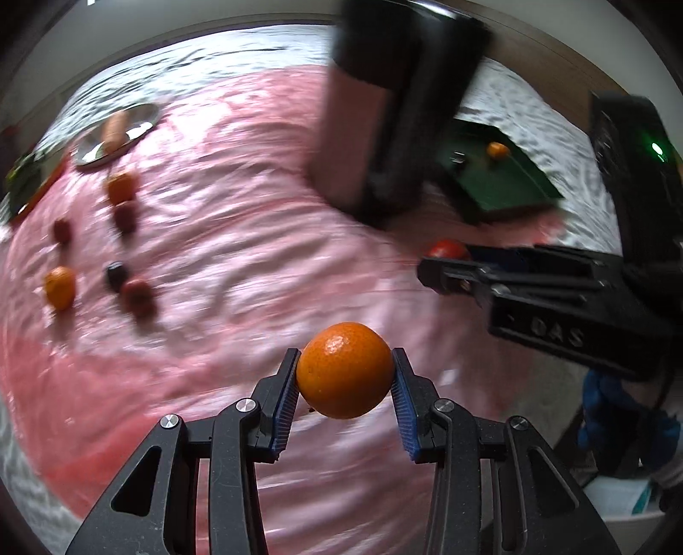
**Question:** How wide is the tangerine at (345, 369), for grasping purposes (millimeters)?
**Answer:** 39 millimeters

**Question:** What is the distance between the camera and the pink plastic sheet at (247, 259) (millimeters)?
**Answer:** 201 millimeters

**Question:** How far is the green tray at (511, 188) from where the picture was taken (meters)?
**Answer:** 0.356 meters

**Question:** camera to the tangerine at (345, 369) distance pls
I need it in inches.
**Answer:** 3.6 inches

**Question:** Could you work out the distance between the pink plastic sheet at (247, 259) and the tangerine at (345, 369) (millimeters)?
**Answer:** 145 millimeters

